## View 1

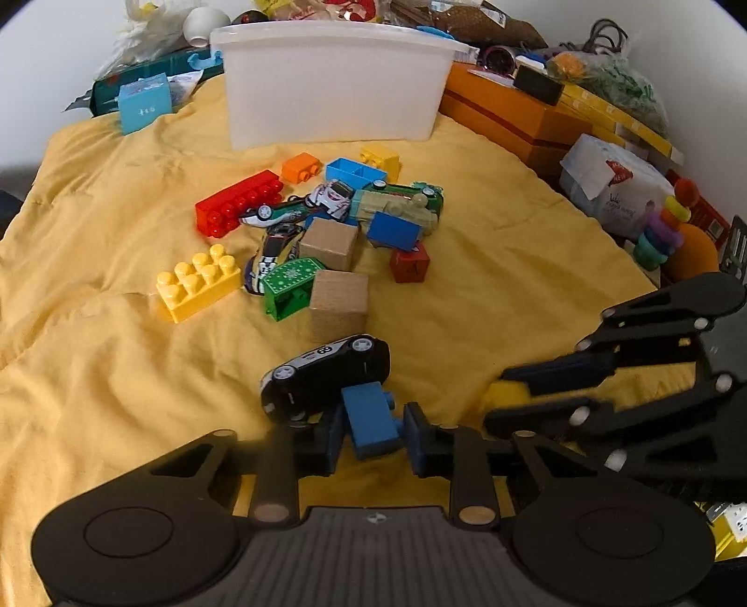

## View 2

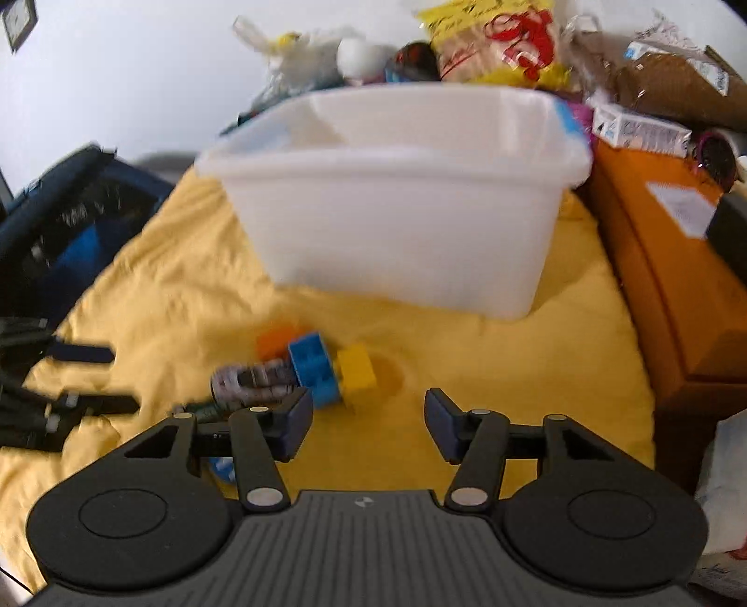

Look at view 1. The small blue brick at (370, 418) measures 1.8cm across.
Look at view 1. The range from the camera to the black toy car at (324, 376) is 14.3cm.
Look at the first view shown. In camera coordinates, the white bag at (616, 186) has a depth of 28.9cm.
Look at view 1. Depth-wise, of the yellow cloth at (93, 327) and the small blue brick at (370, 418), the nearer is the small blue brick.
